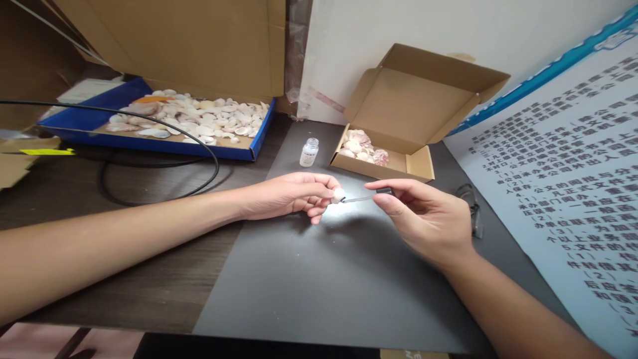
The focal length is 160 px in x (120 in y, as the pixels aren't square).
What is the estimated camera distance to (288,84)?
29.1cm

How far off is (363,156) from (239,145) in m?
0.22

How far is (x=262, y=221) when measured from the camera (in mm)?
204

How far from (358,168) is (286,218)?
0.16 metres

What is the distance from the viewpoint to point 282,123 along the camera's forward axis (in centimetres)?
34.4

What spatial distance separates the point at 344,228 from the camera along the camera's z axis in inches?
8.59

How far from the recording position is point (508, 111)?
30.2 cm

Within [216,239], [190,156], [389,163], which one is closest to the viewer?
[216,239]

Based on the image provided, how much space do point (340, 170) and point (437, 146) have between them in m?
0.32

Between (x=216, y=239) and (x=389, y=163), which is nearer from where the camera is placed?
(x=216, y=239)

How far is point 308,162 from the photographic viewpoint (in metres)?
0.26

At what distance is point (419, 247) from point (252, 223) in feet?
0.61

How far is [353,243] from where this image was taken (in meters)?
0.21

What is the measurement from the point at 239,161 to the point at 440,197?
0.27 metres

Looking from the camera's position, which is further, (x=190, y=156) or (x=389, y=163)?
(x=389, y=163)

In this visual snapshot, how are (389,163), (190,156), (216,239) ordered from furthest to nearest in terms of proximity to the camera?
(389,163) → (190,156) → (216,239)

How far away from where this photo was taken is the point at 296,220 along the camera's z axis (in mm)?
214

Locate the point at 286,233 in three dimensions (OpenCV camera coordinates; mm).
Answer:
(-35, 94, 199)

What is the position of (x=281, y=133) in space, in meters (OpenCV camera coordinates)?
(-0.067, -0.120, 0.322)

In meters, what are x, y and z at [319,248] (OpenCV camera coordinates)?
(0.007, 0.116, 0.194)

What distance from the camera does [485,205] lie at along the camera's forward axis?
0.31 metres

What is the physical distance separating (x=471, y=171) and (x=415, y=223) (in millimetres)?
340

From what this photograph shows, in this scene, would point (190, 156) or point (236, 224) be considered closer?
point (236, 224)
